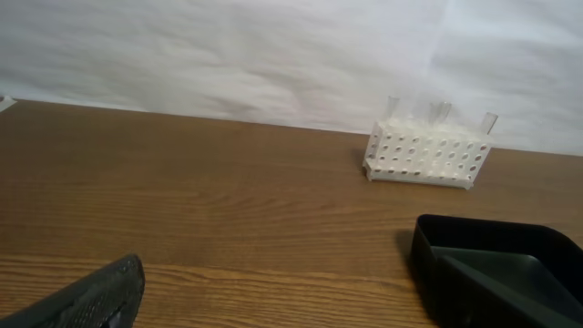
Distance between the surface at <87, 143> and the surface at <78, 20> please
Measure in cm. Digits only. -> 24.1
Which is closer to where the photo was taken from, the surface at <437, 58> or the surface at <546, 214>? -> surface at <546, 214>
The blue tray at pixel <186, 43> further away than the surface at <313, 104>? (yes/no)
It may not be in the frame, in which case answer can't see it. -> can't see it
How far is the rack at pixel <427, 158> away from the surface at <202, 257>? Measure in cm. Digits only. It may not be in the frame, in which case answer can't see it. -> 36.9
